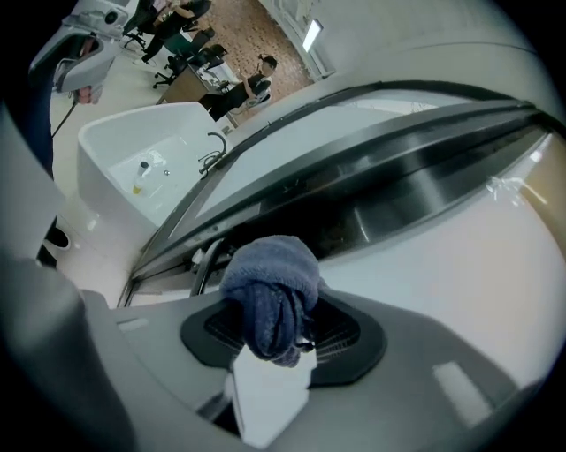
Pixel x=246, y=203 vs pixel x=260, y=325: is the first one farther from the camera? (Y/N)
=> Y.
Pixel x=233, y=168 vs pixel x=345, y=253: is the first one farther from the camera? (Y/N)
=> Y.
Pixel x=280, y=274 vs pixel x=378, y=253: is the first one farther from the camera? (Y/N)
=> N.
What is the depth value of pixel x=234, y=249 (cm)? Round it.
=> 21 cm.
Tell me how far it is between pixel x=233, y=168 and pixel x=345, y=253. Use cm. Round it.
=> 123 cm.
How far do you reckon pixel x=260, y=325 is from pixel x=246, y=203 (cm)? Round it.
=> 20 cm.
